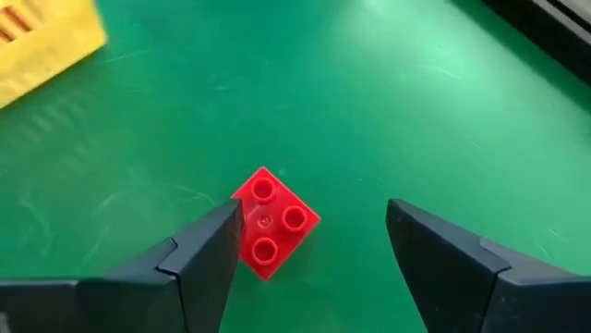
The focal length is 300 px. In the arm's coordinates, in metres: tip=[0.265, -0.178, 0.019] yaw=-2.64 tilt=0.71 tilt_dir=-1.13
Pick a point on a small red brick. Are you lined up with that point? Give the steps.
Small red brick: at (275, 220)
Going straight down, the gripper lands at: (320, 222)
Error right in the image ≈ -0.017 m
Error up in the image ≈ 0.000 m
Image right, in the arm's axes = (cos(yaw), sin(yaw)) = (cos(-2.64), sin(-2.64)) = (-0.877, -0.481)
Image up, in the arm's axes = (-sin(yaw), cos(yaw)) = (0.481, -0.877)
Move = error right · image right + error up · image up = -0.017 · (-0.877, -0.481) + 0.000 · (0.481, -0.877) = (0.015, 0.008) m
New position = tip + move = (0.265, -0.178) + (0.015, 0.008) = (0.280, -0.170) m
Distance to move = √(0.015² + 0.008²) = 0.017 m
Lined up (within 0.02 m)? 0.017 < 0.02, so yes
